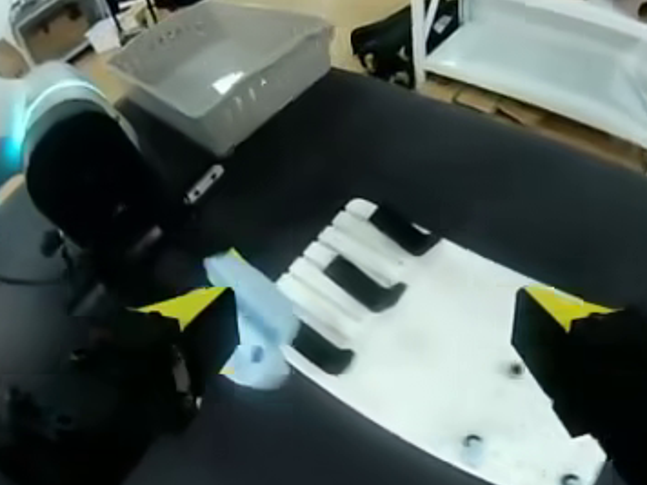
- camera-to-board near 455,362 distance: 0.262 m.
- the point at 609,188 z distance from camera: 0.309 m.
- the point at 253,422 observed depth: 0.269 m.
